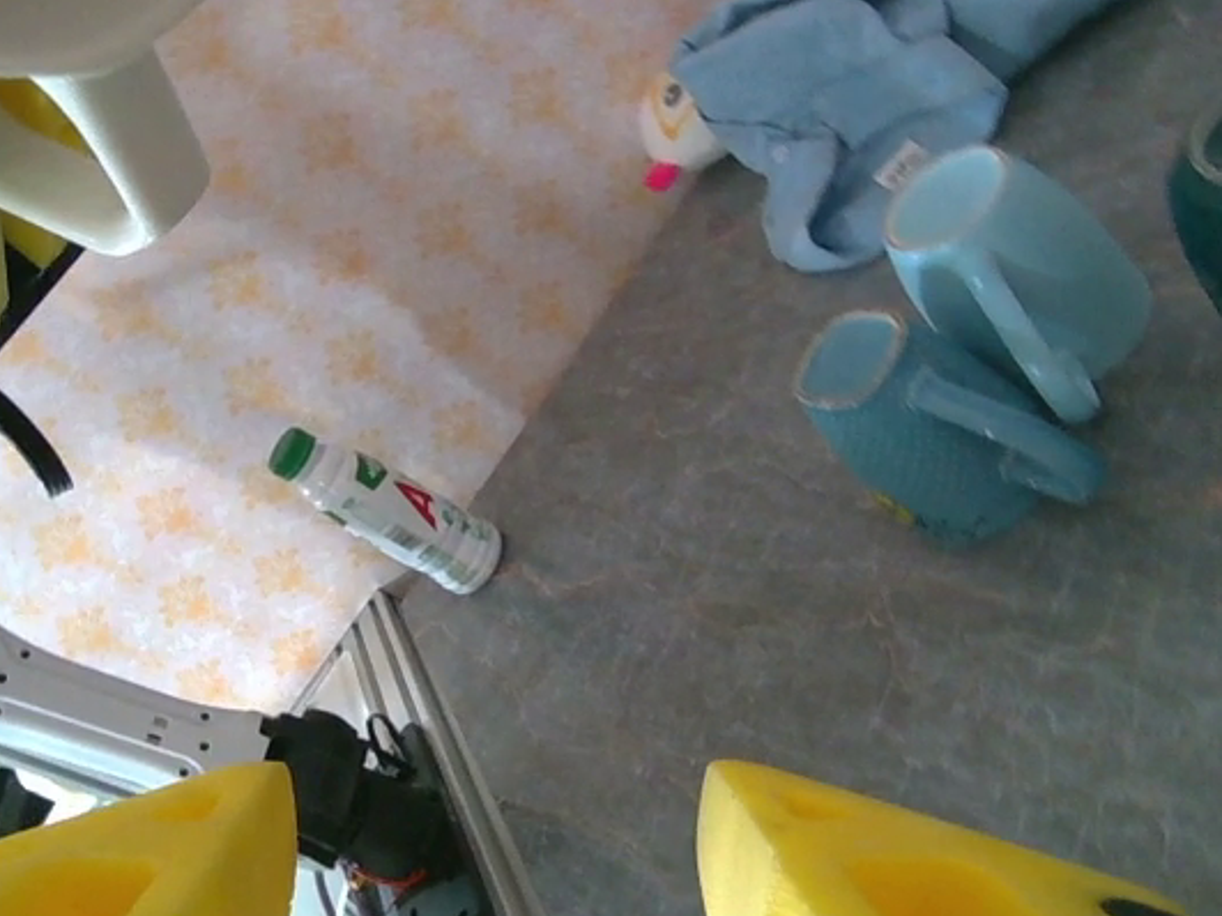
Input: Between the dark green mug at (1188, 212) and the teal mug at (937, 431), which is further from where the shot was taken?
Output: The teal mug
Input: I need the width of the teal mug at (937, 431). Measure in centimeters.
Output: 7.1 cm
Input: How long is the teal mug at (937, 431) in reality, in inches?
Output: 4.8 in
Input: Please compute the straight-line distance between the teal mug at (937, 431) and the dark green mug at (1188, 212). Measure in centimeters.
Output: 11.5 cm
